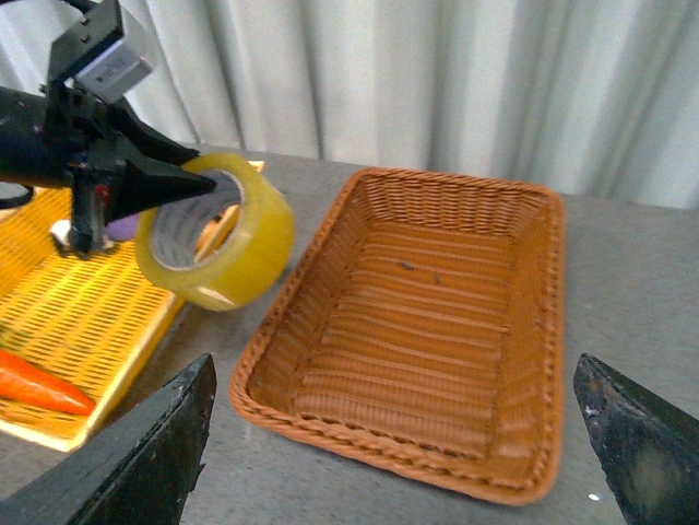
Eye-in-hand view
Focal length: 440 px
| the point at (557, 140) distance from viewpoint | 583 mm. |
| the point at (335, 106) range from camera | 640 mm. |
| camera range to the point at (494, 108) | 557 mm. |
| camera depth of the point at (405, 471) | 283 mm. |
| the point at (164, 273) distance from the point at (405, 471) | 210 mm. |
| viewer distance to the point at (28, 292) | 520 mm. |
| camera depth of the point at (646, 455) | 79 mm. |
